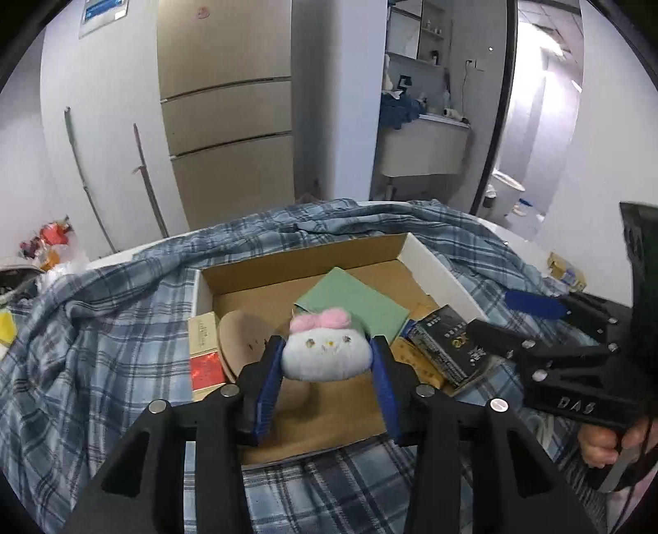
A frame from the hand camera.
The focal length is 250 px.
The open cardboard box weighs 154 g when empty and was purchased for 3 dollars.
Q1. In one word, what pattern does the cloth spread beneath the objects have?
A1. Plaid

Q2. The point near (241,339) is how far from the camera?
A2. The distance between the lens and the point near (241,339) is 14.5 centimeters.

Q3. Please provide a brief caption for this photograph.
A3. Robotic gripper holding a plush toy

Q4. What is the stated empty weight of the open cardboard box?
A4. 154 g

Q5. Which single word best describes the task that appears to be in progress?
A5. Packing

